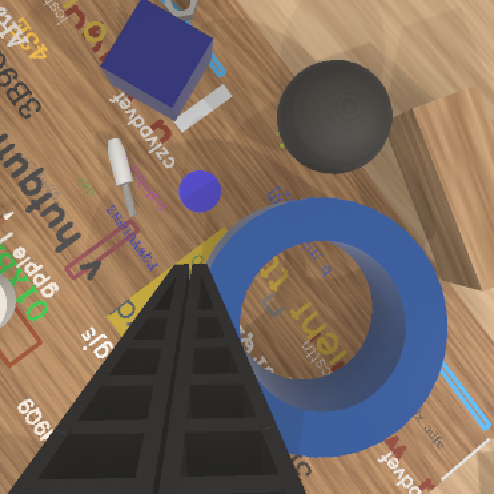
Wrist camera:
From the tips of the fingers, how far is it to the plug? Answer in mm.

The gap between the jaw tips and the plug is about 154mm.

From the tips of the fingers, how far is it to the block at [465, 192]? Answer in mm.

The gap between the jaw tips and the block at [465, 192] is about 173mm.

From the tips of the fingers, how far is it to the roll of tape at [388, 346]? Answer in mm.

The gap between the jaw tips and the roll of tape is about 161mm.

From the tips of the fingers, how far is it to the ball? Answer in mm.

The gap between the jaw tips and the ball is about 131mm.

